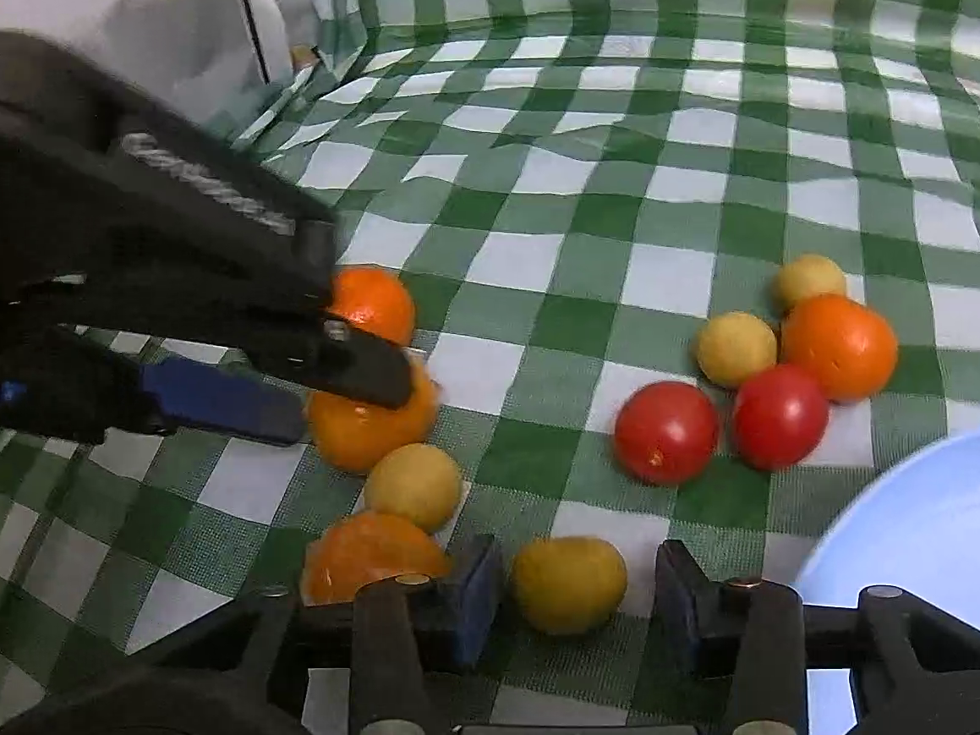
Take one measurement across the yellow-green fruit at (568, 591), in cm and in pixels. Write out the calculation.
Actual span ≈ 2.5 cm
Opposite edges: (568, 537), (568, 634)
Span in the image = 634 - 537 = 97 px
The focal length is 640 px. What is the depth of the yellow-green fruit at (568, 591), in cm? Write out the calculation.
Distance from the camera = focal length · actual span / span in the image = 640 · 2.5 / 97 = 16.5 cm
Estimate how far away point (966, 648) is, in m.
0.07
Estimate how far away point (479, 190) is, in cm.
27.9
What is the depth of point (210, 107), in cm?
32.2
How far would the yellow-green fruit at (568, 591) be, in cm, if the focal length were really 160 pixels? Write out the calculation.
Distance from the camera = focal length · actual span / span in the image = 160 · 2.5 / 97 = 4.1 cm
